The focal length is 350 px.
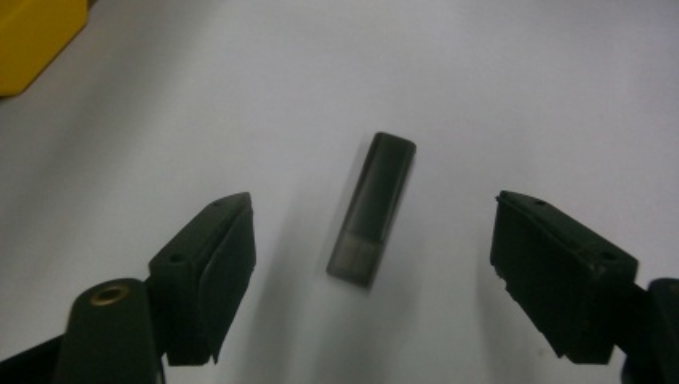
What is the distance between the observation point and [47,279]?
4.78 inches

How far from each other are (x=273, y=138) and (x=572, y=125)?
5.55 inches

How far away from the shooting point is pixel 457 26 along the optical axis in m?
0.19

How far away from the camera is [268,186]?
14.2 cm

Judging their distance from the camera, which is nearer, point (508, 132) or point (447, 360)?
point (447, 360)

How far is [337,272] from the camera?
123 mm

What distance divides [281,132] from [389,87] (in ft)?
0.19

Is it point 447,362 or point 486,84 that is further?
point 486,84

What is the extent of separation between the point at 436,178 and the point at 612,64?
0.13m

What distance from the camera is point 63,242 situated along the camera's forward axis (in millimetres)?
127

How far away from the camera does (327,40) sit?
0.586 feet

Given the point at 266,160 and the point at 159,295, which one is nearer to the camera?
the point at 159,295

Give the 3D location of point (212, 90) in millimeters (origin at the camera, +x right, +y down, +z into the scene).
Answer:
(-59, -47, 161)

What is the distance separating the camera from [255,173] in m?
0.14

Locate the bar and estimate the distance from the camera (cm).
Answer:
(372, 210), 13.1 cm

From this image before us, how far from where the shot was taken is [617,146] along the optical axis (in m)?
0.16

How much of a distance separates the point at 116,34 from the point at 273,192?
0.393ft

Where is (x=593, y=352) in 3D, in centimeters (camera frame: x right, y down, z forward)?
(5.1, 3.2, 6.9)
